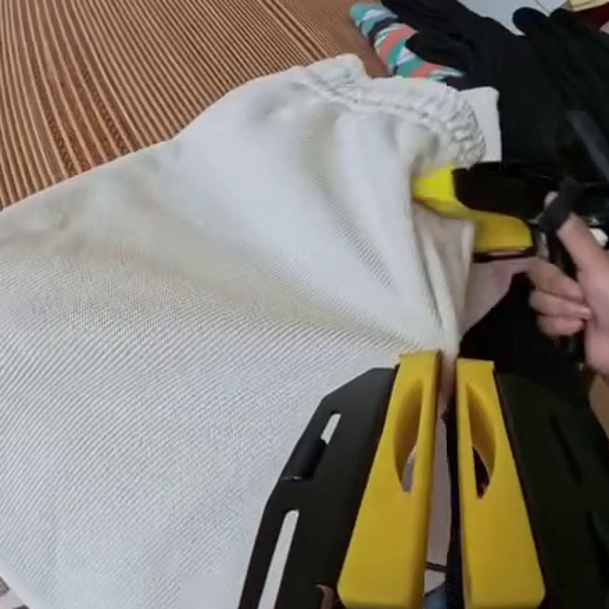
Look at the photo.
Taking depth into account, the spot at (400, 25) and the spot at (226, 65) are 28.7 cm apart.
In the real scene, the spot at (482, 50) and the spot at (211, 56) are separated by 37.4 cm, point to point.
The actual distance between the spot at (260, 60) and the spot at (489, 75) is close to 31.3 cm.
